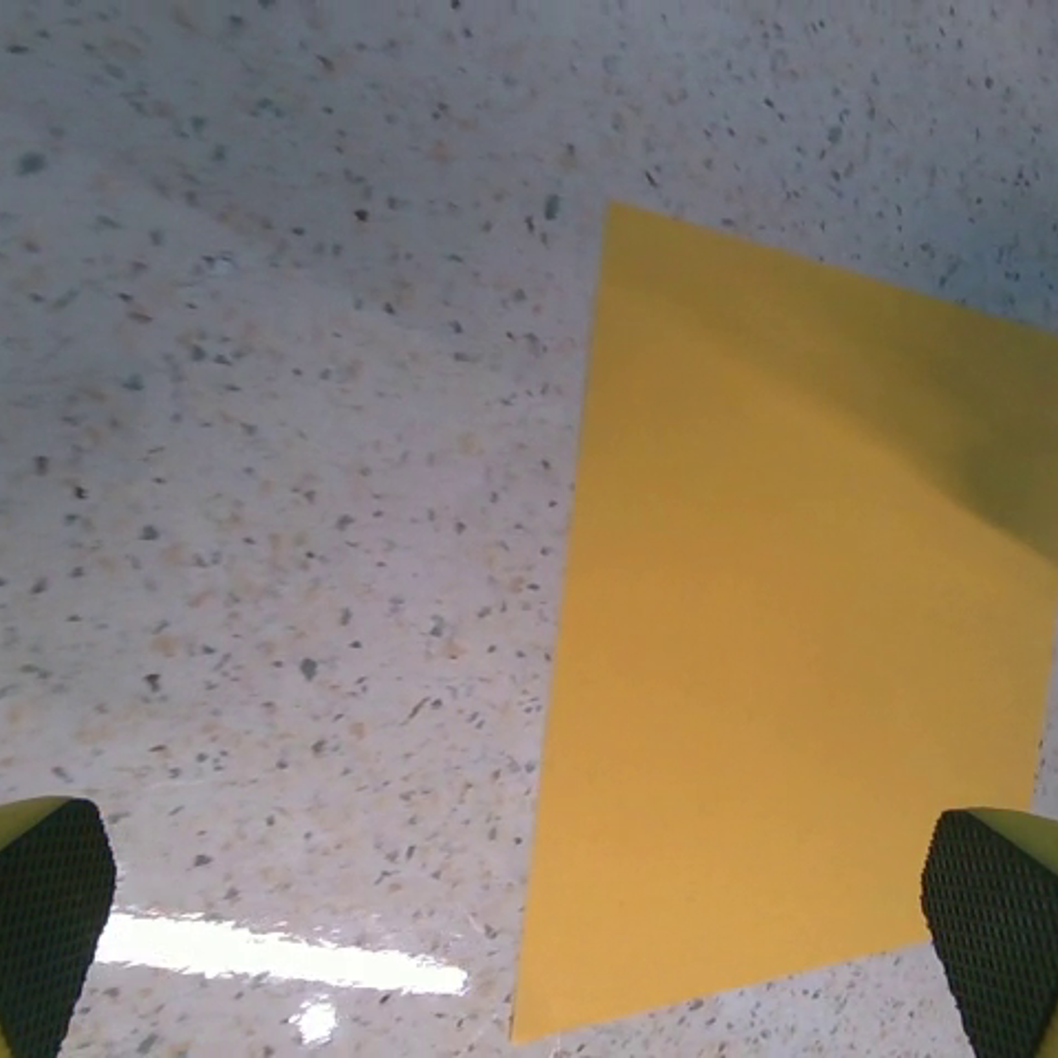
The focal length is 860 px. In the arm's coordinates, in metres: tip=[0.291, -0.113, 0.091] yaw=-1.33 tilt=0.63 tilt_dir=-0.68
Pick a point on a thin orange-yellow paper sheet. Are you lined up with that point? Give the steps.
Thin orange-yellow paper sheet: at (829, 457)
Going straight down, the gripper lands at: (307, 667)
Error right in the image ≈ 0.138 m
Error up in the image ≈ 0.037 m
Image right, in the arm's axes = (cos(yaw), sin(yaw)) = (cos(-1.33), sin(-1.33)) = (0.238, -0.971)
Image up, in the arm's axes = (-sin(yaw), cos(yaw)) = (0.971, 0.238)
Move = error right * image right + error up * image up = 0.138 * (0.238, -0.971) + 0.037 * (0.971, 0.238) = (0.069, -0.125) m
Goal = tip + move = (0.291, -0.113) + (0.069, -0.125) = (0.360, -0.238) m
Length of the move = sqrt(0.069^2 + (-0.125)^2) = 0.143 m
Lined up (within 0.02 m)? 0.143 >= 0.02, so no
